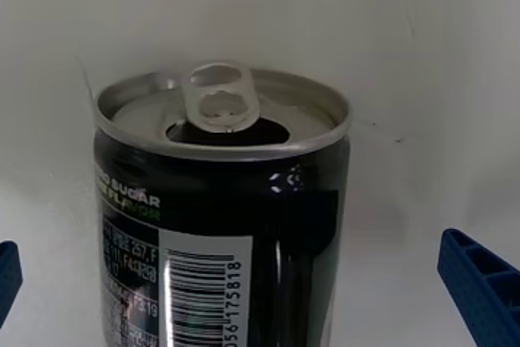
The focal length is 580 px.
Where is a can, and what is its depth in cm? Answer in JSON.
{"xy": [227, 305], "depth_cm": 9.9}
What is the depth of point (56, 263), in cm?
16.4
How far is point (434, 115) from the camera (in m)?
0.136
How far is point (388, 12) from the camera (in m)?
0.131
